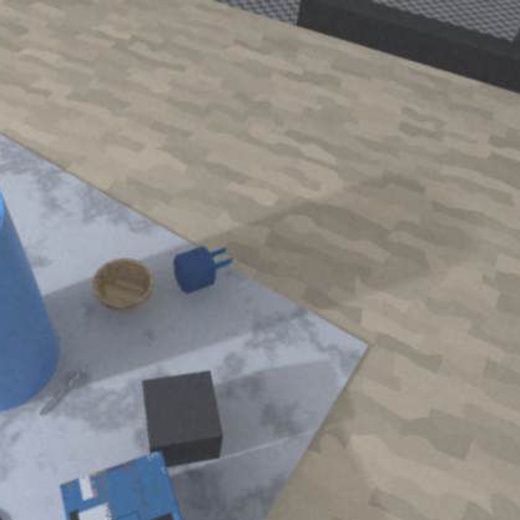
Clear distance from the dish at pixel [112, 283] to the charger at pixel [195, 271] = 0.021 meters
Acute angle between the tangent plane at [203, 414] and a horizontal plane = 0 deg
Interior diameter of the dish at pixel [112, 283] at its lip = 0.045 meters
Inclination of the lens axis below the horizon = 50 deg
